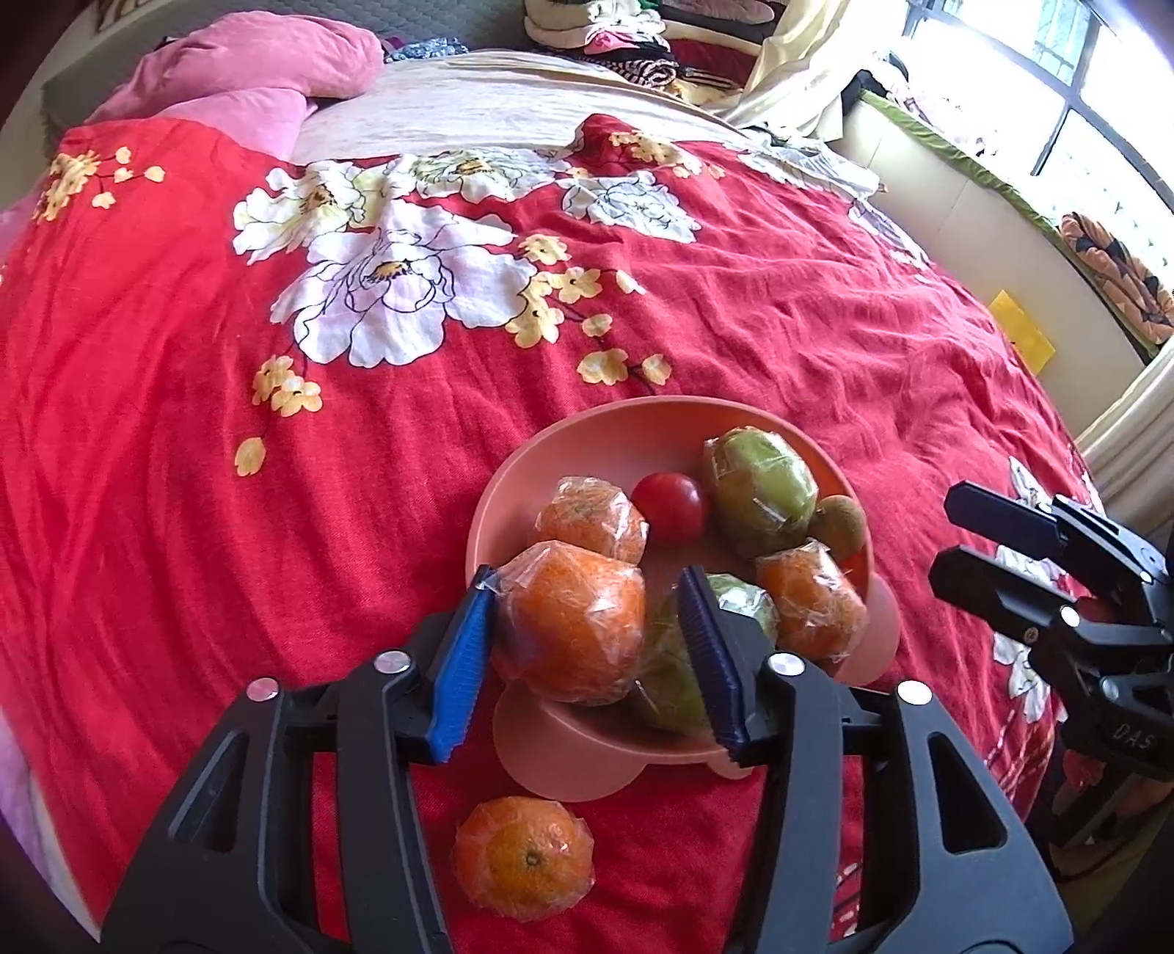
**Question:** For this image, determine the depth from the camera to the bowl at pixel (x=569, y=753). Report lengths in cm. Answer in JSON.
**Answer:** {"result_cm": 11.3}

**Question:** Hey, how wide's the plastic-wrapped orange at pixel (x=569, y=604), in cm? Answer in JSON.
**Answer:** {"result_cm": 3.4}

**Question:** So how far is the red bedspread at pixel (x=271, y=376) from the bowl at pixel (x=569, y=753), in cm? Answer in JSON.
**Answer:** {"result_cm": 19.5}

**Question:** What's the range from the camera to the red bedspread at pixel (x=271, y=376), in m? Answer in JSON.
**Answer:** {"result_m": 0.167}

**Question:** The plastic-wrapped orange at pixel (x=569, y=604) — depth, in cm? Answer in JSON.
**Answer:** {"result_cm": 10.0}

